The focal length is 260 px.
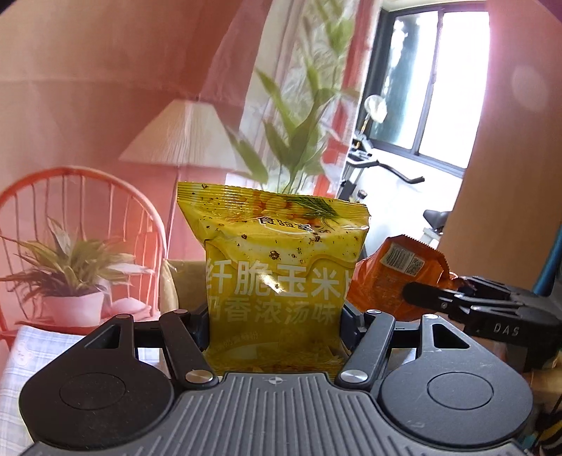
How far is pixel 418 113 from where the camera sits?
1.435 m

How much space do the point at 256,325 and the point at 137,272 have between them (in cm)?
46.5

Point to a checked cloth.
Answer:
[31,354]

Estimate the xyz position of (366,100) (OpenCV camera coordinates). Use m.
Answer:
(0.660, -0.991, 1.643)

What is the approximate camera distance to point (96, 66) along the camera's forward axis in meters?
0.268

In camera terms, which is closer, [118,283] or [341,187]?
[118,283]

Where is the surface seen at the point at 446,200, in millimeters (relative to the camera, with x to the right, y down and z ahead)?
(854, -183, 1110)

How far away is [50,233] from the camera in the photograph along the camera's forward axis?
0.326 metres

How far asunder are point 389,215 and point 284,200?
1517mm

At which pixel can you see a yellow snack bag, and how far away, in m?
[281,276], 0.107 m

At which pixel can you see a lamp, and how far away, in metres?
[183,137], 0.424 metres

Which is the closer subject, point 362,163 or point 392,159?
point 362,163

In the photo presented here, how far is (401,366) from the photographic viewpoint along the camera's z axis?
2.37 inches

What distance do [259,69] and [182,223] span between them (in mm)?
349

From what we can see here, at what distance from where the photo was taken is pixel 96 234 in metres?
0.391

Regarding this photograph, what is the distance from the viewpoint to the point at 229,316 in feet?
0.344

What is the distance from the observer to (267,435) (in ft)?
0.133

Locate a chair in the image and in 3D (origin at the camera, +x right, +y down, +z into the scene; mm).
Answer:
[77,210], at (-336, -45, 350)

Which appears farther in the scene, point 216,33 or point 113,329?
point 216,33

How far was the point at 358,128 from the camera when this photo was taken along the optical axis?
1.827 meters

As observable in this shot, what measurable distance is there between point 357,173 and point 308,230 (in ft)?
4.553
